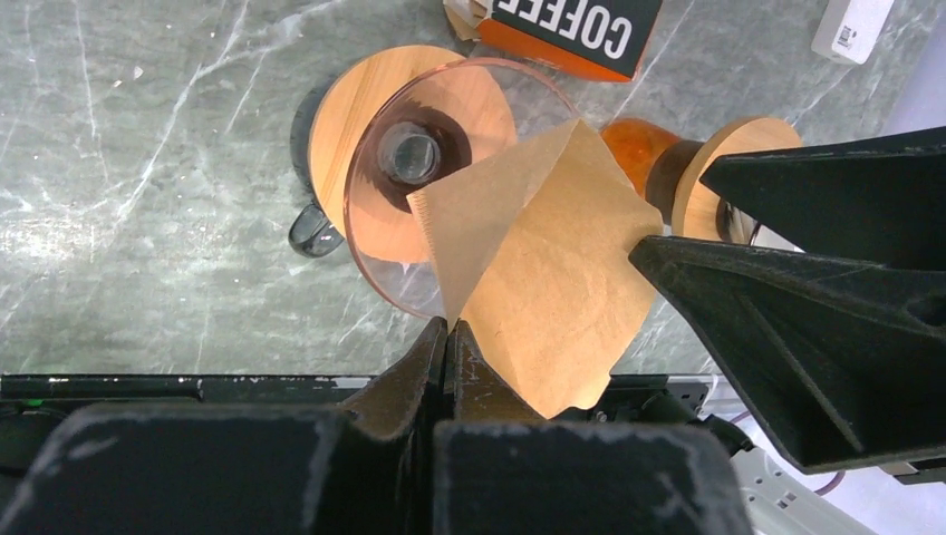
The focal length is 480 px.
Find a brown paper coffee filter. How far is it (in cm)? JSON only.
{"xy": [557, 303], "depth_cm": 16.4}
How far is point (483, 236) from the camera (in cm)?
14.4
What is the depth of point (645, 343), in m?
0.58
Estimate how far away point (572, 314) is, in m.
0.17
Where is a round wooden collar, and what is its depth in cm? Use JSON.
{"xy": [373, 80], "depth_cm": 24.2}
